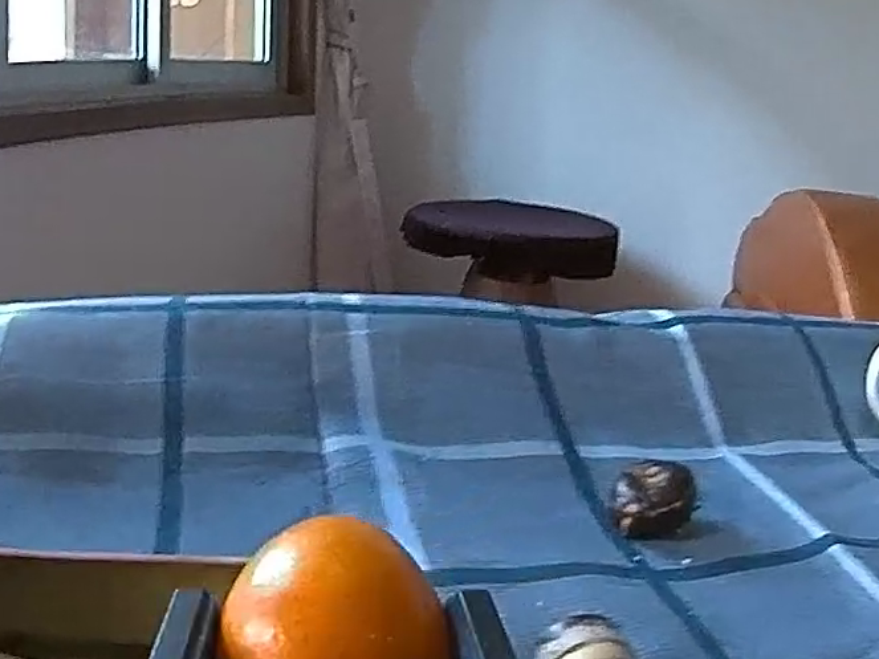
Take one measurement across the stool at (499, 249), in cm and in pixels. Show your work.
Actual span ≈ 58.7 cm
Opposite edges: (403, 237), (615, 264)
Span in pixels = √((615 − 403)² + (264 − 237)²) = 214 px
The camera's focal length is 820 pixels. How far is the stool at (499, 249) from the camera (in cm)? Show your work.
Depth = focal length × actual span ÷ span in pixels = 820 × 58.7 ÷ 214 = 224.9 cm
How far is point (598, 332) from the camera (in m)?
0.481
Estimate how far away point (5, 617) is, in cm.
26.4
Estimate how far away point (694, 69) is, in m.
2.185
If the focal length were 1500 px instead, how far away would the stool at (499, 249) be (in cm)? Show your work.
Depth = focal length × actual span ÷ span in pixels = 1500 × 58.7 ÷ 214 = 411.4 cm
